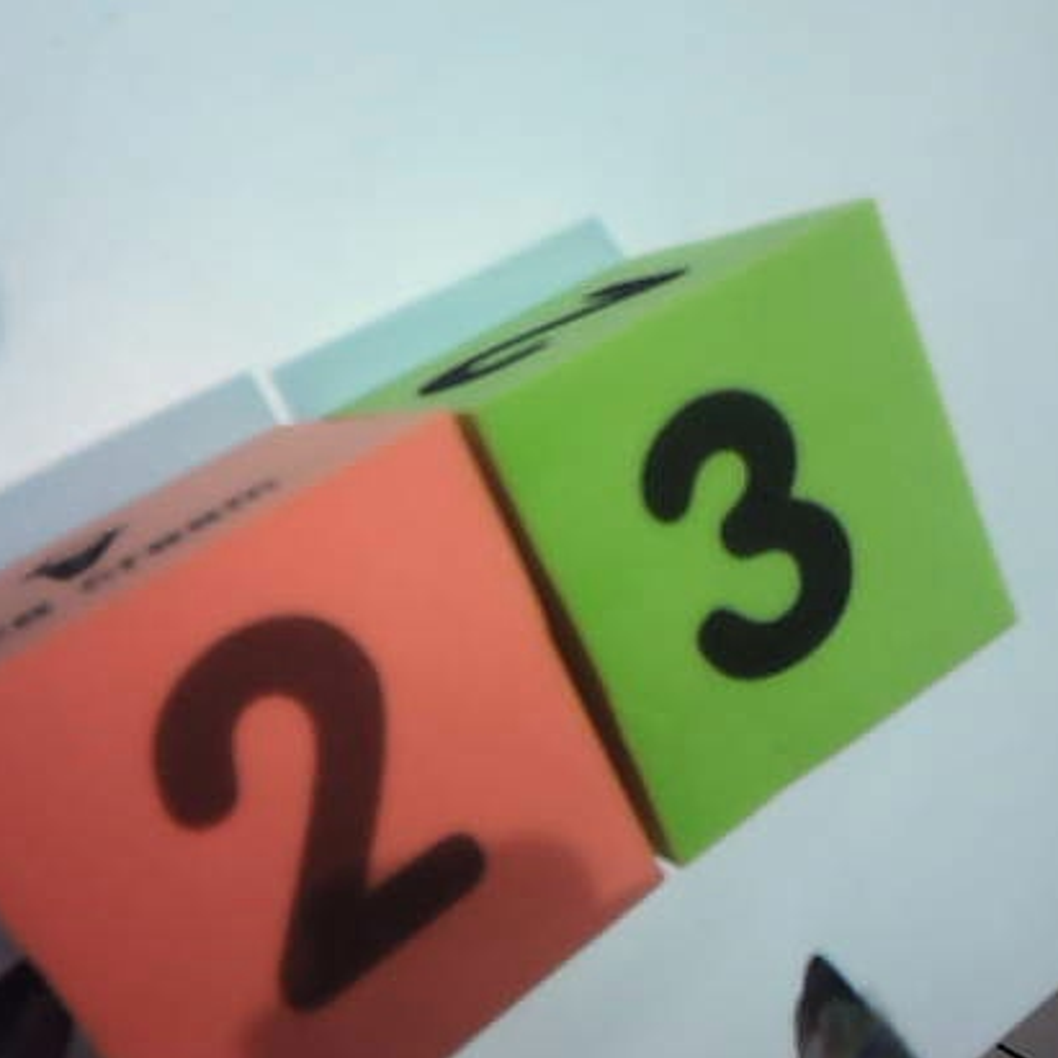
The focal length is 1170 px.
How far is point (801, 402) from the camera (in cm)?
11.5
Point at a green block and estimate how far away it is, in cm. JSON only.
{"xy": [711, 426], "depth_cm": 11.1}
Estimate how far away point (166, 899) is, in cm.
9.1
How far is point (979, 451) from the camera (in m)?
0.19
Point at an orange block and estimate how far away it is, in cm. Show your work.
Position in the image: (253, 747)
Endpoints: (17, 936), (554, 655)
Size in pixels = √((554 - 17)² + (936 - 655)²) = 606 px
Real size ≈ 4.7 cm
Distance from the camera = focal length · real size / size in pixels = 1170 · 4.7 / 606 = 9.1 cm
